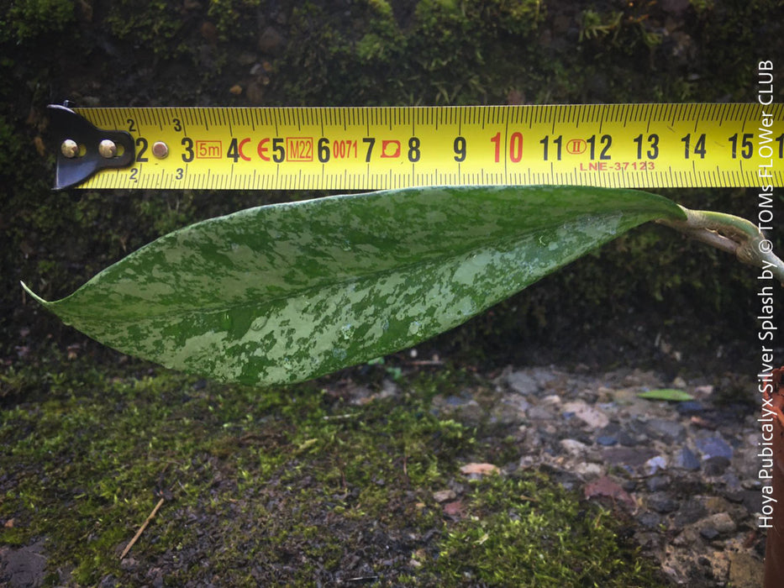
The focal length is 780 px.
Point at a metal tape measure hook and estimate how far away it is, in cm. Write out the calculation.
Position in the image: (86, 147)
Opposite edges: (52, 130), (131, 163)
Size in pixels = √((131 - 52)² + (163 - 130)²) = 86 px
Physical size ≈ 2.2 cm
Depth = focal length · physical size / size in pixels = 780 · 2.2 / 86 = 20.0 cm
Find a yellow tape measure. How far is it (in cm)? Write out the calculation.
Position in the image: (431, 149)
Opposite edges: (63, 149), (779, 144)
Size in pixels = √((779 - 63)² + (149 - 144)²) = 716 px
Physical size ≈ 18.1 cm
Depth = focal length · physical size / size in pixels = 780 · 18.1 / 716 = 19.7 cm
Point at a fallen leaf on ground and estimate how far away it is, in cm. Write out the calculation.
Position in the image: (608, 490)
Opposite edges: (586, 484), (636, 503)
Size in pixels = √((636 - 586)² + (503 - 484)²) = 53 px
Physical size ≈ 1.3 cm
Depth = focal length · physical size / size in pixels = 780 · 1.3 / 53 = 19.1 cm
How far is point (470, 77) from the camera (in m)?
0.224
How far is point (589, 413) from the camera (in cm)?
21.6
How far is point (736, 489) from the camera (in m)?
0.188
